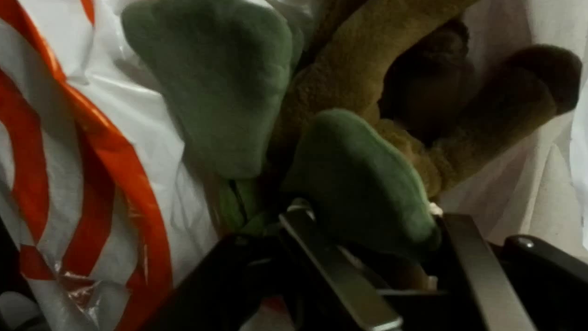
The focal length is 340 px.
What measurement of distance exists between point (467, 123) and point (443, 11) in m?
0.051

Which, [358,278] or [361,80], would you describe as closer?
[358,278]

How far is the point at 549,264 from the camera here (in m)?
0.107

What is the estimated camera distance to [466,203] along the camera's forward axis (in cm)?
18.5

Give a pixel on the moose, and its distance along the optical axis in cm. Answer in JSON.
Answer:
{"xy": [355, 76], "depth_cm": 13.7}

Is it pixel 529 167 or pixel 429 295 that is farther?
pixel 529 167

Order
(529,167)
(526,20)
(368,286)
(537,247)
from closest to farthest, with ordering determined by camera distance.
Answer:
(368,286) → (537,247) → (526,20) → (529,167)

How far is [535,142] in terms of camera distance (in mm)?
165

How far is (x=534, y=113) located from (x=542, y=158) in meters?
0.040

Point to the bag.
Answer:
[163, 113]

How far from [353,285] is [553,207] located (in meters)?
0.146

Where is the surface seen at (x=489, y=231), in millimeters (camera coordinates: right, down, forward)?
(106, 36, 186)

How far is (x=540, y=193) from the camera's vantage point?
173 millimetres

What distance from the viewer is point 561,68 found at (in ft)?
0.443

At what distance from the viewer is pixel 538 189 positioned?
17.3 cm

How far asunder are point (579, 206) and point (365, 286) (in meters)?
0.151

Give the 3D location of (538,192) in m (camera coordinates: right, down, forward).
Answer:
(0.124, 0.014, 0.173)

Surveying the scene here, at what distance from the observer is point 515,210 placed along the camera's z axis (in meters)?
0.179

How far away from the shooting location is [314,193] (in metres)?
0.137
